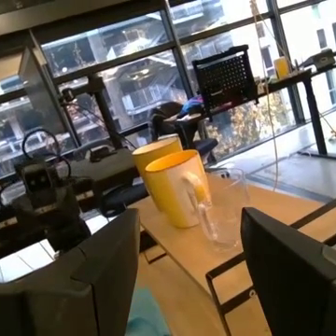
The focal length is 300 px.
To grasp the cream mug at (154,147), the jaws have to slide left.
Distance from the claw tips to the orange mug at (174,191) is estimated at 330mm.
